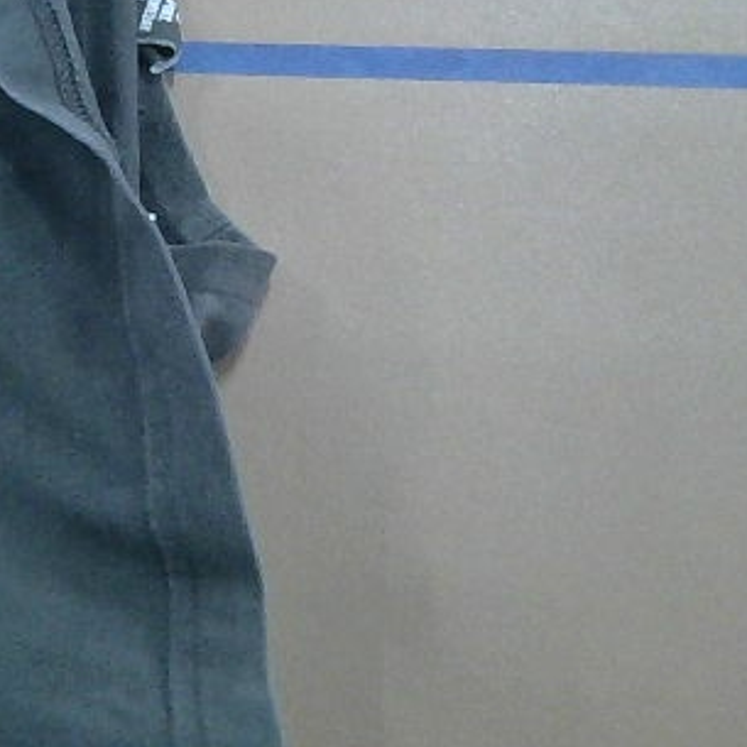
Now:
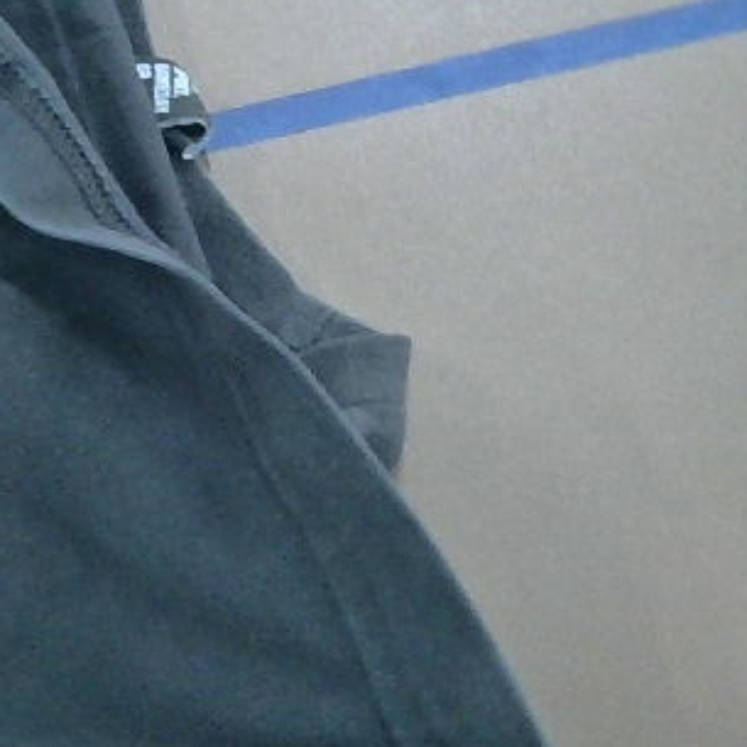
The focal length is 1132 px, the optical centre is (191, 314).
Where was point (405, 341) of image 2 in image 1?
[270, 258]
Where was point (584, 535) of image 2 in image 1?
[361, 438]
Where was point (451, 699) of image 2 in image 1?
[202, 513]
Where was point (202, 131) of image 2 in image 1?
[171, 53]
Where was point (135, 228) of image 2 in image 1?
[90, 115]
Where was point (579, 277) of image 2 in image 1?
[427, 246]
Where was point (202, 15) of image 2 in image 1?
out of view
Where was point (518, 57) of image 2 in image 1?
[443, 59]
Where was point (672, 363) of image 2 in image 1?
[474, 330]
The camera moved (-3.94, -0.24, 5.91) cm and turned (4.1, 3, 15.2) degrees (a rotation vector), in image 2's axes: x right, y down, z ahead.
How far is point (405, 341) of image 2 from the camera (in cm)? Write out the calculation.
Match in image 1: (270, 258)
Lens distortion: small
Without the rotation = (270, 258) rotated by (-4.1, -3, -15.2) degrees = (204, 327)
Shift in x = 204 - 405 = -201 px
Pixels from centre = 204 - 191 = 13 px
Depth = (focal length * move right - pixels from centre * move ahead) / shift = (1132 * (-3.94) - 13 * 5.91) / (-201) = (-4460.08 - 76.83) / (-201) = -4536.91 / (-201) = 22.6 cm
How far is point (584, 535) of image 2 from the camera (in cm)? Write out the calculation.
Match in image 1: (361, 438)
Lens distortion: small
Without the rotation = (361, 438) rotated by (-4.1, -3, -15.2) degrees = (340, 477)
Shift in x = 340 - 584 = -244 px
Pixels from centre = 340 - 191 = 149 px
Depth = (focal length * move right - pixels from centre * move ahead) / shift = (1132 * (-3.94) - 149 * 5.91) / (-244) = (-4460.08 - 880.59) / (-244) = -5340.67 / (-244) = 21.9 cm
